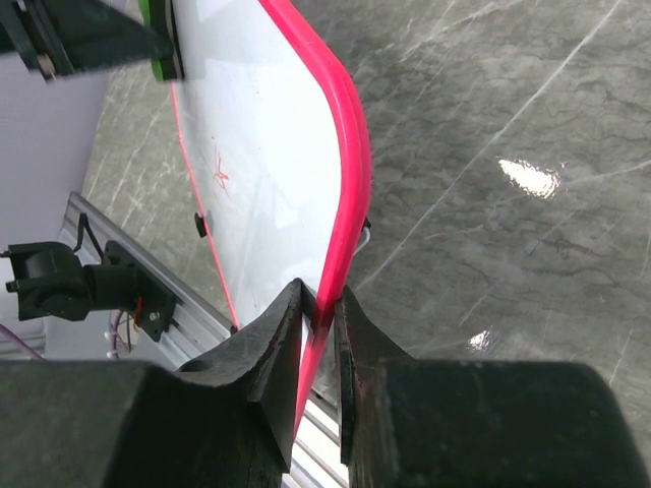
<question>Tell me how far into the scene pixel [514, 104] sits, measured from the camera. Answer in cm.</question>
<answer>The camera is 28.3 centimetres from pixel [514, 104].</answer>
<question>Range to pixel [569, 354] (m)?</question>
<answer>I'd estimate 0.253 metres.</answer>
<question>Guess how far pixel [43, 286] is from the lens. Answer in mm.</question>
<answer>About 436 millimetres.</answer>
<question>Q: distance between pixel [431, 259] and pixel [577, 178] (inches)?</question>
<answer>4.4 inches</answer>
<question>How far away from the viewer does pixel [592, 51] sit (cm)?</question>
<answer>The depth is 25.6 centimetres.</answer>
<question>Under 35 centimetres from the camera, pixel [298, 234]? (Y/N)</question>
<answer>Y</answer>
